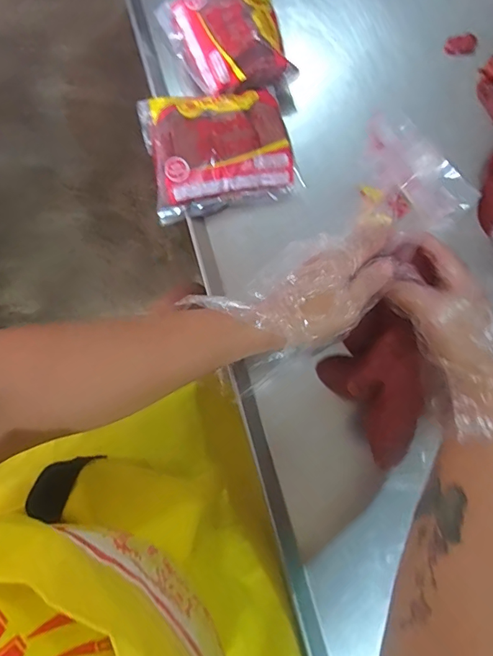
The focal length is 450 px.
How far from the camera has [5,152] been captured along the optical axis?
1.379 metres

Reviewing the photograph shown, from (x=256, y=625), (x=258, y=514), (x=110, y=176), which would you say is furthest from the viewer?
(x=110, y=176)

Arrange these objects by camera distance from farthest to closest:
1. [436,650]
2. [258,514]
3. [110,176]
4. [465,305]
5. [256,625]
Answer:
[110,176] → [258,514] → [256,625] → [465,305] → [436,650]

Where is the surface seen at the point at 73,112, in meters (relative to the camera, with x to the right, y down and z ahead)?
(-0.529, -0.660, 1.377)

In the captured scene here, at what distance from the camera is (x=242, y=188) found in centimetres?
44.1

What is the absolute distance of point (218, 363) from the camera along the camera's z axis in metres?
0.346

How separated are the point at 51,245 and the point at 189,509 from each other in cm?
116.8

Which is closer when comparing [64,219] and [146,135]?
[146,135]

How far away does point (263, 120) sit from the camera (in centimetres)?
43.4

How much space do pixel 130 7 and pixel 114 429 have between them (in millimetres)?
465

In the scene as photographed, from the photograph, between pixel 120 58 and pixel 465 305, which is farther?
pixel 120 58

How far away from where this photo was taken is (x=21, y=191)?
1.347m

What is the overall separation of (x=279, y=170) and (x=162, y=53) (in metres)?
0.207

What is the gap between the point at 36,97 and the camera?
1409mm

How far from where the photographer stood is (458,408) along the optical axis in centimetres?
30.8

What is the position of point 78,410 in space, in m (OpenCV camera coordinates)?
(-0.111, 0.055, 0.296)

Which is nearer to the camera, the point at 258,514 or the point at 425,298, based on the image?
the point at 425,298

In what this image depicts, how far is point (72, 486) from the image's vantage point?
1.223 ft

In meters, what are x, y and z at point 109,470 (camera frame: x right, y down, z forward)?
(-0.120, 0.126, 0.395)

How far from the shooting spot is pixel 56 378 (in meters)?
0.277

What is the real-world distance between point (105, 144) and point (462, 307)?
128.2 centimetres

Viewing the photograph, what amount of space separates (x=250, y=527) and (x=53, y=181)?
123.6 centimetres

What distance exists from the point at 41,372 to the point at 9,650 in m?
0.141
